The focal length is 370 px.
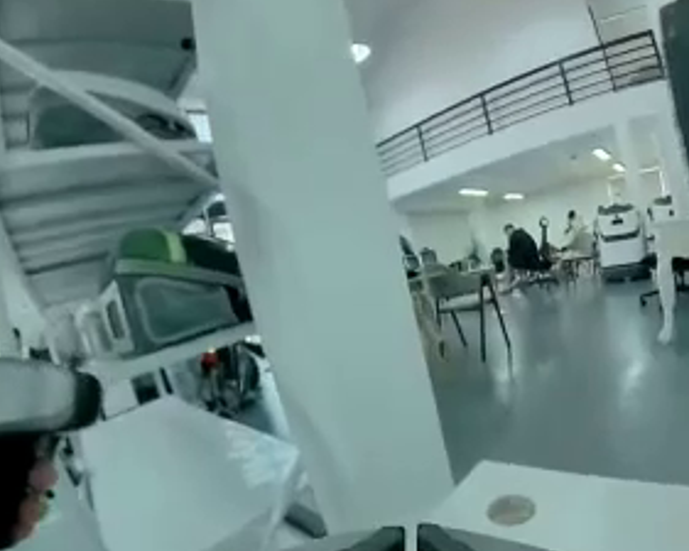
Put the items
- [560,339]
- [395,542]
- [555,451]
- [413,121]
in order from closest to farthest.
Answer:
[395,542] < [555,451] < [560,339] < [413,121]

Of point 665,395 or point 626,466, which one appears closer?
point 626,466

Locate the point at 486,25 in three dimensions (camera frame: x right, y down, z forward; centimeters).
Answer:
(207.0, -408.8, 525.0)

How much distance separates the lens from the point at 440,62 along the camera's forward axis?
5953 mm

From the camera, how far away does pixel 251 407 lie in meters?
2.964

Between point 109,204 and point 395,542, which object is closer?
point 395,542

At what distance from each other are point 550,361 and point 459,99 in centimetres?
520.4

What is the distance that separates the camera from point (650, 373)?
1547 mm

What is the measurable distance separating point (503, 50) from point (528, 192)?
2.325 m

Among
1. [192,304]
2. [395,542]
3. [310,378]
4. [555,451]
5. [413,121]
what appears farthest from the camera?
[413,121]

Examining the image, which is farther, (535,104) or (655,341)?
(535,104)

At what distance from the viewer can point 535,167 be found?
5427 mm

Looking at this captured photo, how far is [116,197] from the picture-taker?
941 mm

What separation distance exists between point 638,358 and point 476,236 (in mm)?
4611

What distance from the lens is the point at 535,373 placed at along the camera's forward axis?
6.845 ft

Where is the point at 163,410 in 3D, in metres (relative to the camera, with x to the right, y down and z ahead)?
(-1.068, 0.732, 1.978)

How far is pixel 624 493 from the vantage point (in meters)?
0.294

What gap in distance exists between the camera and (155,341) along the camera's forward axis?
2.292ft

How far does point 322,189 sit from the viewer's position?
0.678m

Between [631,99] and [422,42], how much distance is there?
3502 millimetres

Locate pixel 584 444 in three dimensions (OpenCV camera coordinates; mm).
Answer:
(997, 685, 1224)

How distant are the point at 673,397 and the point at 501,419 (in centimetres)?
87.7

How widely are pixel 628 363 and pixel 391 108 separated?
20.731 feet
